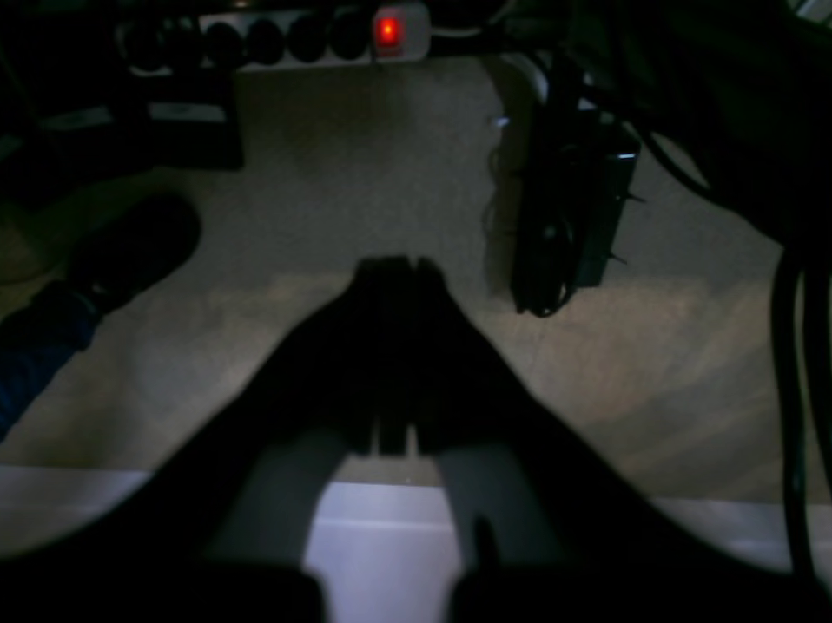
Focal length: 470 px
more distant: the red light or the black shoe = the black shoe
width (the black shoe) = 10.2 cm
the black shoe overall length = 19.3 cm
